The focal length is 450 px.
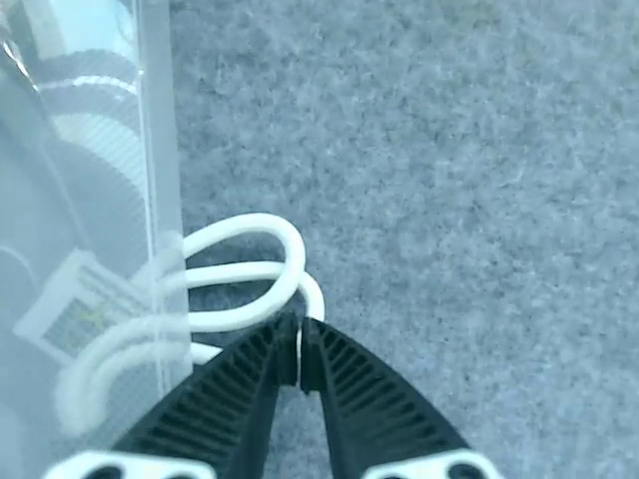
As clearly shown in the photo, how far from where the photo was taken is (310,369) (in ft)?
0.370

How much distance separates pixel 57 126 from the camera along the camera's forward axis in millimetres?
129

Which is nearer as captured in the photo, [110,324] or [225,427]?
[225,427]

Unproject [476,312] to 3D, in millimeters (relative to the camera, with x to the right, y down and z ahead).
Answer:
(46, 23, 141)

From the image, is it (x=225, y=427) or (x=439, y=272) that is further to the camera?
(x=439, y=272)

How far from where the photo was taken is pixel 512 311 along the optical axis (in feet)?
0.466

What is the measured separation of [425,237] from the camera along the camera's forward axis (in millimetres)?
144

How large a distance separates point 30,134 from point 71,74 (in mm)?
21

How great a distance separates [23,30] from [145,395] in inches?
4.40

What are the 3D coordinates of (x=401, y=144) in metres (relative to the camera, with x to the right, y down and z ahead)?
(0.023, -0.031, 0.148)

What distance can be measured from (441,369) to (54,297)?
0.113 meters

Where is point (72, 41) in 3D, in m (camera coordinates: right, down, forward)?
(-0.076, -0.058, 0.133)

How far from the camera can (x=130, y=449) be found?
3.09 inches

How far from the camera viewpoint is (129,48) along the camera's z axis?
136 mm

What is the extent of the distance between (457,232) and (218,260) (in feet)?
0.249

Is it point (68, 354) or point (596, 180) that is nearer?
point (68, 354)

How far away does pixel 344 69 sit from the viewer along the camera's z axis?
150mm

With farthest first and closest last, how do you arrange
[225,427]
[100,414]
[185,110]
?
1. [185,110]
2. [100,414]
3. [225,427]

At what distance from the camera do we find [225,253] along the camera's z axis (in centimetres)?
13.8

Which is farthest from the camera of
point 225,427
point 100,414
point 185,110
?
point 185,110

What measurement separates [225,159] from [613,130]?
0.131 m

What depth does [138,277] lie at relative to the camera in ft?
0.417

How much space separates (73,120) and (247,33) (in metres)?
0.061
